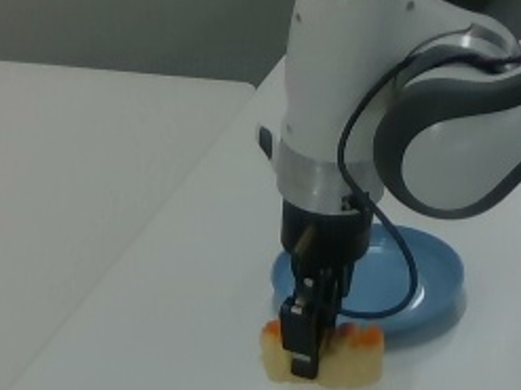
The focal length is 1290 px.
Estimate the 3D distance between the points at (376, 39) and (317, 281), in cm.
21.4
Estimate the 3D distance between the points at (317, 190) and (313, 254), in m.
0.063
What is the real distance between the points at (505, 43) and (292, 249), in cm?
23.3
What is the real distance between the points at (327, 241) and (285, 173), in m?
0.065
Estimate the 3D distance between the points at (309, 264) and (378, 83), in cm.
16.8
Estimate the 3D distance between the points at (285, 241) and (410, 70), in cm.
19.4
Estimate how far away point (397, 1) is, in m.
0.903
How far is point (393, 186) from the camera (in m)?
0.892
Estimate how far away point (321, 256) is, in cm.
103.1
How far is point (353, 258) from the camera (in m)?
1.040
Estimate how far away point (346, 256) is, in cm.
103.5
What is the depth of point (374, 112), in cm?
95.0
